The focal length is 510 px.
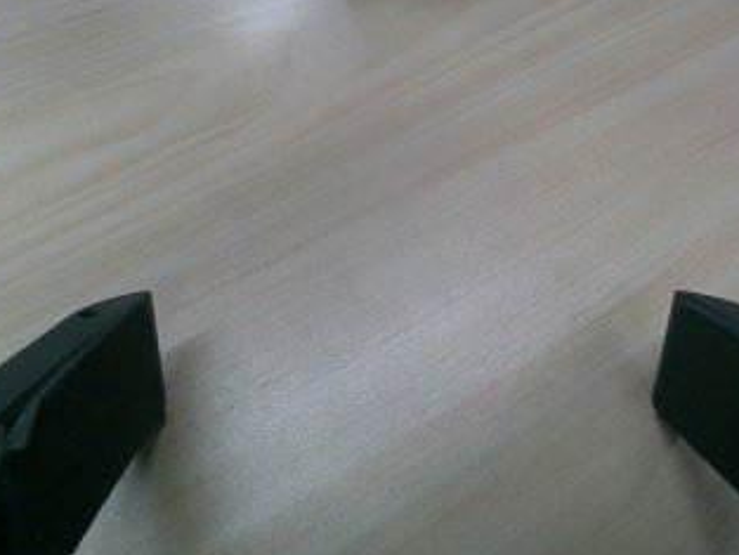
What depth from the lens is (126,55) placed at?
0.141 meters

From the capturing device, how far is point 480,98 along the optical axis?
0.447 feet

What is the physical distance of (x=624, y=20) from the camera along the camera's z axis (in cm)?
15.1

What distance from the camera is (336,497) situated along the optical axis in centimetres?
9.3

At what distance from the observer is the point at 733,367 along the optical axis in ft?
0.244

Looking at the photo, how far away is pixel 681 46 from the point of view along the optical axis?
0.146m

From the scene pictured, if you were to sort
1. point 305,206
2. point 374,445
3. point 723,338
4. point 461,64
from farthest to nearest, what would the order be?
point 461,64 > point 305,206 > point 374,445 > point 723,338

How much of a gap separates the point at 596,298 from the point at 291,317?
0.065 metres

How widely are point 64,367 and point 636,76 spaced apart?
0.494 feet

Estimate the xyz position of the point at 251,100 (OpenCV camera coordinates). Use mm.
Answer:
(-31, -47, 135)

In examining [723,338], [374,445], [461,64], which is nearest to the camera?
[723,338]

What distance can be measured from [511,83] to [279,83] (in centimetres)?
6.2

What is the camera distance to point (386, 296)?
11.1cm

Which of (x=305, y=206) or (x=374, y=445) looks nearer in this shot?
(x=374, y=445)

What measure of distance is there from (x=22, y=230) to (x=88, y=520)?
0.080 m

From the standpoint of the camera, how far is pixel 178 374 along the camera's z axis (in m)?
0.103

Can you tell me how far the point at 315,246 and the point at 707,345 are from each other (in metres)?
0.076

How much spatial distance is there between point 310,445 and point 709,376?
6.8cm

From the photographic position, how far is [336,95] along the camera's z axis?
0.136 meters

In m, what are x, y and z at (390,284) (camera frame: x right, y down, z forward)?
(0.005, 0.002, 0.112)

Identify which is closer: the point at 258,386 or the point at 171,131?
the point at 258,386

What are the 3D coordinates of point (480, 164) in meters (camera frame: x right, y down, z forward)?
(0.027, -0.028, 0.127)

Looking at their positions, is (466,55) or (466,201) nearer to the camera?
(466,201)
